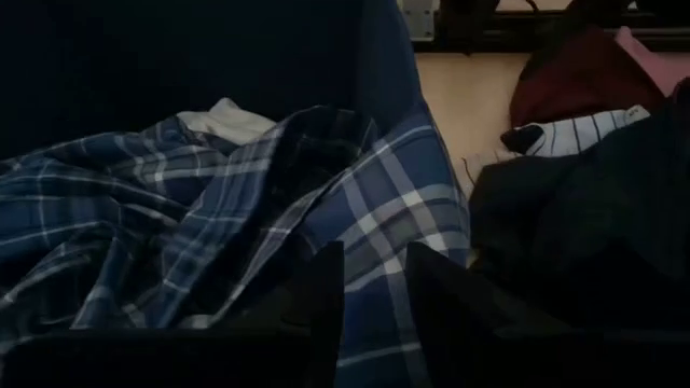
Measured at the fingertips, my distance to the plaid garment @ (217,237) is 10cm.
